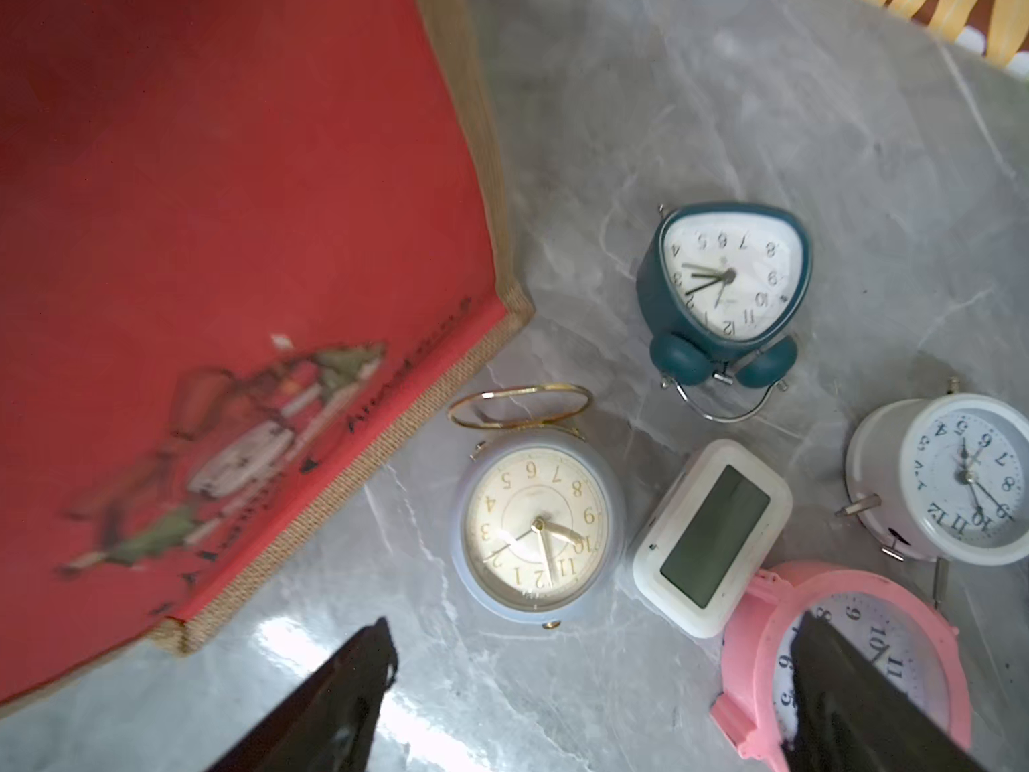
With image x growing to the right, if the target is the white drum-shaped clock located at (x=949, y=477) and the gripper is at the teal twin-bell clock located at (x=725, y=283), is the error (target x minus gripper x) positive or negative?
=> Positive.
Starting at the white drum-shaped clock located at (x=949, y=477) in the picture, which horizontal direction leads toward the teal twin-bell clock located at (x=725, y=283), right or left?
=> Left.
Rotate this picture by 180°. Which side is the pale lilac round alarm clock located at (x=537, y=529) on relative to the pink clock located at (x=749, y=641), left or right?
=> Right.
